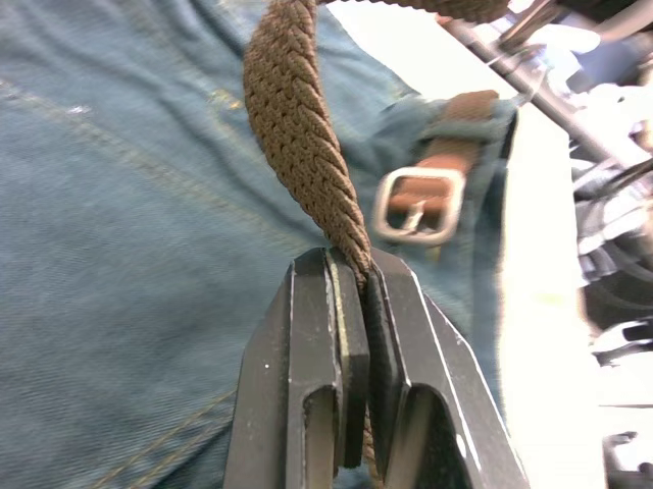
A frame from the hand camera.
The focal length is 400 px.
How far is the buckle at x=417, y=204 from pixel x=263, y=237, in mm?
88 millimetres

How far is pixel x=359, y=319 from pixel x=191, y=174, in mm?
149 millimetres

How far is pixel x=368, y=170 from pixel x=220, y=103, in mm?
98 millimetres

How far is pixel x=378, y=157 from pixel x=567, y=454, in mm?
204 millimetres

